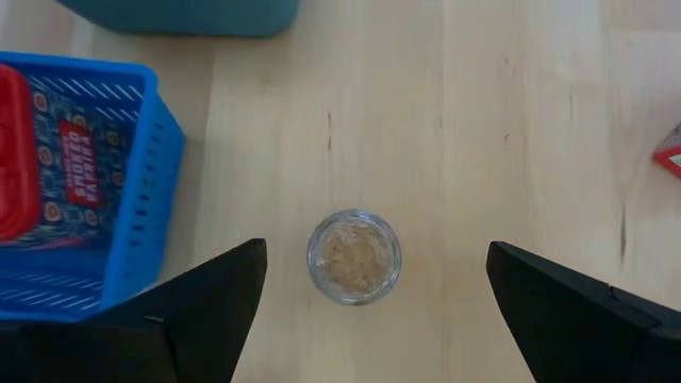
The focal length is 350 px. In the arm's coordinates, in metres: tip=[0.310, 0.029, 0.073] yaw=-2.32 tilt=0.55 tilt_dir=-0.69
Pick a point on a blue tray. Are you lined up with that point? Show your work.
Blue tray: pixel (139, 213)
Where the gripper would land: (368, 259)
Error right in the image ~ -0.105 m
Error up in the image ~ 0.021 m
Image right, in the arm's axes = (cos(yaw), sin(yaw)) = (cos(-2.32), sin(-2.32)) = (-0.681, -0.732)
Image up, in the arm's axes = (-sin(yaw), cos(yaw)) = (0.732, -0.681)
Move = error right * image right + error up * image up = -0.105 * (-0.681, -0.732) + 0.021 * (0.732, -0.681) = (0.087, 0.063) m
Target = tip + move = (0.310, 0.029) + (0.087, 0.063) = (0.397, 0.092) m
Distance to move = sqrt(0.087**2 + 0.063**2) = 0.107 m
Lined up (within 0.02 m)? 0.107 >= 0.02, so no
